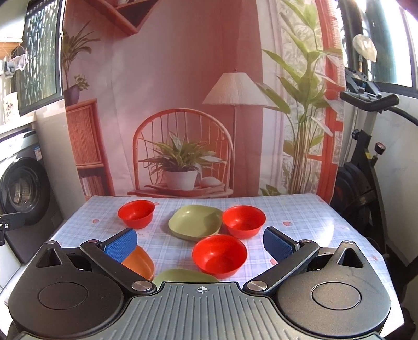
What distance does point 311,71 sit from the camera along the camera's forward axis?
0.581m

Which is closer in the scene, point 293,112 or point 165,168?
point 293,112

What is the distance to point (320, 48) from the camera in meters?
0.532

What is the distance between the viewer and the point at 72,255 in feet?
0.239

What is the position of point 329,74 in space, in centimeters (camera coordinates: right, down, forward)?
(52.7, -43.7, 57.5)

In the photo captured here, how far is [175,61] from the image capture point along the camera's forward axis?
61.1cm

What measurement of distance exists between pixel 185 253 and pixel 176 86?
56.0 cm

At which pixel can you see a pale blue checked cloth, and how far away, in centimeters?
[300, 217], 55.6 centimeters

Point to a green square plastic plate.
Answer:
[194, 222]

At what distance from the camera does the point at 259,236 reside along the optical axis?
0.502 m

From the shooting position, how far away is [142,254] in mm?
434

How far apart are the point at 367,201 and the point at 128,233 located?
2.985 feet

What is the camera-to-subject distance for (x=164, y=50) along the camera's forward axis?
1.946ft

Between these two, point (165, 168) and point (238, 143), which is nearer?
point (238, 143)

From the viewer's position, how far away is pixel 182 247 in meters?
0.486

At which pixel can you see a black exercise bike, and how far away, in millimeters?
(366, 162), 634 millimeters

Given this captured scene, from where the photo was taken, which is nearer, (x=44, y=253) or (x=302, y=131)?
(x=44, y=253)

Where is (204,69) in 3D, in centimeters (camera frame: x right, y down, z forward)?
(1.3, -40.6, 62.0)

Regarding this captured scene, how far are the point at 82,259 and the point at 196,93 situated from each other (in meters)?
0.689

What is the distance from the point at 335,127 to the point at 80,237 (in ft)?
3.459
